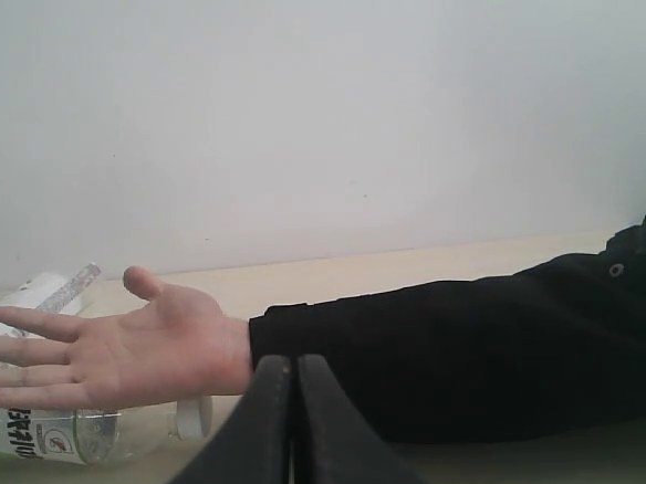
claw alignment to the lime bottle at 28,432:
0.178 metres left, then 0.184 metres down
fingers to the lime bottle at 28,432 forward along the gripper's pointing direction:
0.212 metres
